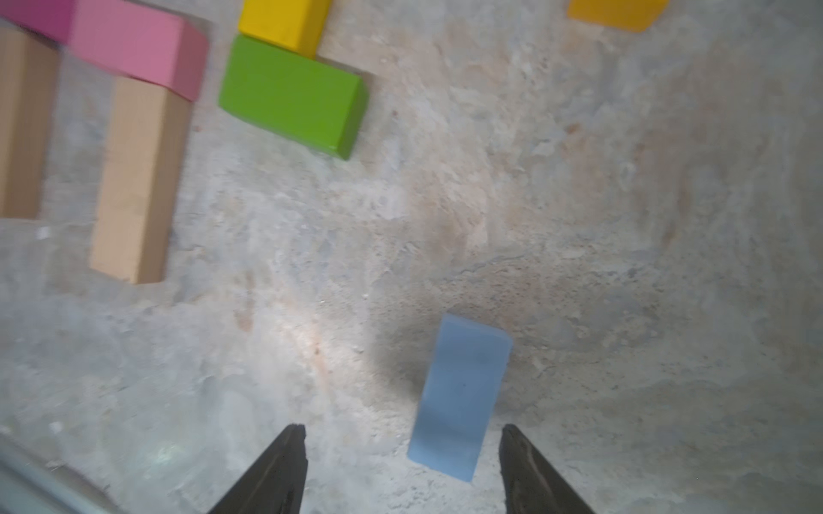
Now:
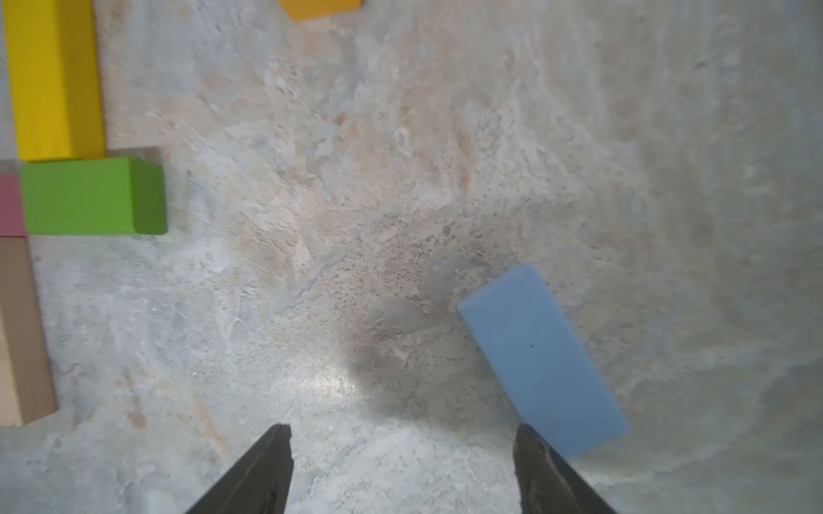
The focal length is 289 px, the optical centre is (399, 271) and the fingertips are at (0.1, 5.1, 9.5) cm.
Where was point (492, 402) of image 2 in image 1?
[607, 439]
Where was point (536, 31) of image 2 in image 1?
[799, 131]
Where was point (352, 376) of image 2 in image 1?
[482, 365]
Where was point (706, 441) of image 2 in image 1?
out of view
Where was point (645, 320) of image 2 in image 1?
[781, 423]
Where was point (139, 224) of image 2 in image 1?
[340, 145]
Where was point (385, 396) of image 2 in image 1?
[506, 395]
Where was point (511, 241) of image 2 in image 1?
[688, 307]
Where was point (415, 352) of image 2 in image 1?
[553, 368]
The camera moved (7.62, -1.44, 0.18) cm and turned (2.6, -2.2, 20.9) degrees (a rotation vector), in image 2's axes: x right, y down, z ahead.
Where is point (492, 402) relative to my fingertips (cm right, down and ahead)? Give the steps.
Same point in image 1: (607, 439)
Lens distortion: small
Without the rotation = (607, 439) rotated by (-2.6, 2.2, -20.9) degrees = (681, 369)
Shift in x = 681 - 492 = 189 px
Pixels from centre = 681 - 399 = 282 px
Depth = (focal length · move right - pixels from centre · move ahead) / shift = (289 · 7.62 - 282 · 0.18) / 189 = (2202.18 - 50.76) / 189 = 2151.42 / 189 = 11.4 cm
Right of the camera ≈ 3.7 cm
Down from the camera ≈ 4.8 cm
Offset = (right, down, depth) - fingertips = (3.7, 4.8, 11.4) - (0.1, 5.1, 9.5) = (3.6, -0.3, 1.9) cm
Would closing now pinch that exact spot? no
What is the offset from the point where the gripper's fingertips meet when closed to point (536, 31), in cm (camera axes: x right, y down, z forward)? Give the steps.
Same point in image 1: (799, 131)
Lens distortion: small
Without the rotation = (799, 131) rotated by (-2.6, 2.2, -20.9) degrees = (742, 4)
Shift in x = 742 - 536 = 206 px
Pixels from centre = 742 - 399 = 343 px
Depth = (focal length · move right - pixels from centre · move ahead) / shift = (289 · 7.62 - 343 · 0.18) / 206 = (2202.18 - 61.74) / 206 = 2140.44 / 206 = 10.4 cm
Right of the camera ≈ 5.0 cm
Down from the camera ≈ -8.1 cm
Offset = (right, down, depth) - fingertips = (5.0, -8.1, 10.4) - (0.1, 5.1, 9.5) = (4.9, -13.2, 0.9) cm
Would closing now pinch that exact spot? no
